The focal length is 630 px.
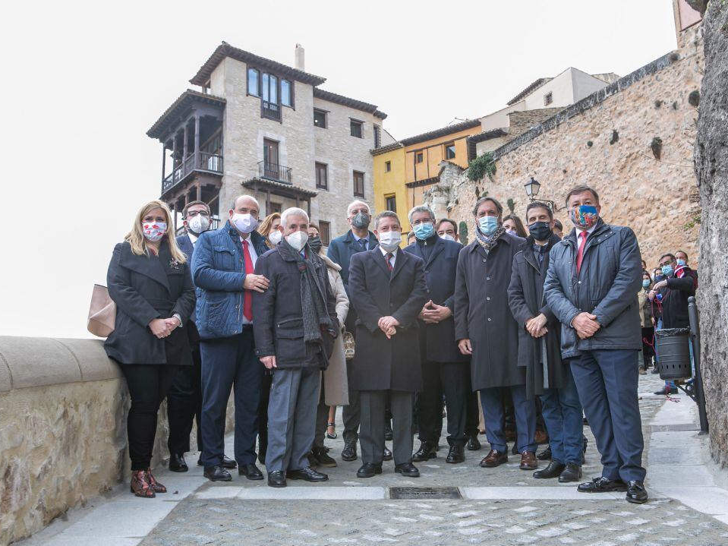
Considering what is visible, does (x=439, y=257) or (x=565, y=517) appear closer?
(x=565, y=517)

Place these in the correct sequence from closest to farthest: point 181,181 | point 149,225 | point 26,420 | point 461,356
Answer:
point 26,420, point 149,225, point 461,356, point 181,181

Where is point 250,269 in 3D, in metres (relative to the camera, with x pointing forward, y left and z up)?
(4.71, 0.84, 0.02)

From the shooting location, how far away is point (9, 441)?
9.03ft

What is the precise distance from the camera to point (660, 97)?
49.0 feet

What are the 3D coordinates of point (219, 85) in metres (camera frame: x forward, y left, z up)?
(29.50, 6.67, 8.68)

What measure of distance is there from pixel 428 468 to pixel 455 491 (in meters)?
0.81

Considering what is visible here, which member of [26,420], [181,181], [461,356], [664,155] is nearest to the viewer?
[26,420]

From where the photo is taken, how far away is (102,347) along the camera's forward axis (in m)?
3.86

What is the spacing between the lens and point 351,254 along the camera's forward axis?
5853mm

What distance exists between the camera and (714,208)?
412cm

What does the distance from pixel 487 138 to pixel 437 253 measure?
24933 mm

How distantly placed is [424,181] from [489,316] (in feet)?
97.2

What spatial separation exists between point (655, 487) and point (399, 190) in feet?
103

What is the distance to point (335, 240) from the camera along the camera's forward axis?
5739 millimetres

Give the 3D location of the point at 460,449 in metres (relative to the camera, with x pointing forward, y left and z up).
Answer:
(4.79, -0.73, -1.34)

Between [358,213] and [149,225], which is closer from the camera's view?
[149,225]

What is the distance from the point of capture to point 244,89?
96.8 ft

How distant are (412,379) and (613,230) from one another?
1678 millimetres

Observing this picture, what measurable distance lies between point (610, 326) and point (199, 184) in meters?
26.1

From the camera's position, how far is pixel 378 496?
12.1 feet

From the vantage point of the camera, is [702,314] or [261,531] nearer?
[261,531]

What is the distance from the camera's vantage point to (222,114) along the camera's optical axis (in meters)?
28.9
